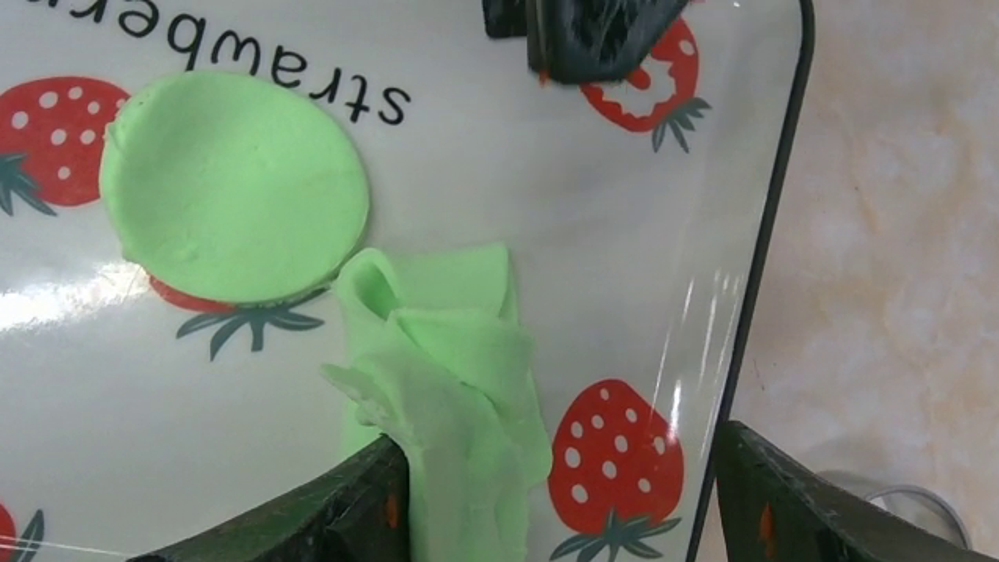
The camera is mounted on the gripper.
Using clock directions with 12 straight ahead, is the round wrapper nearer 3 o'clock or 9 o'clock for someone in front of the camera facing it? 3 o'clock
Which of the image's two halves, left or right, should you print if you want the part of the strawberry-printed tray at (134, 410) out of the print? right
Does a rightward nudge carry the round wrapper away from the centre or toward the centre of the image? toward the centre
